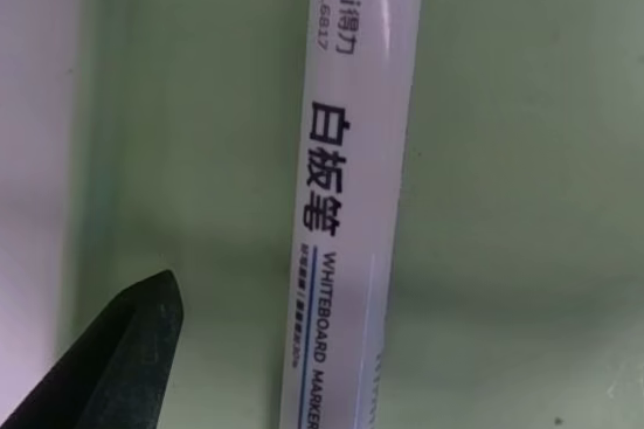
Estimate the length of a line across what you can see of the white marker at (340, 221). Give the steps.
Physical size ≈ 1.5 cm
Edges: (294, 218), (395, 225)
Apparent size = √((395 − 294)² + (225 − 218)²) = 101 px
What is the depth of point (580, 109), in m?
0.12
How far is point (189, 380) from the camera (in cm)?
13.8
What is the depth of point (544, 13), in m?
0.11
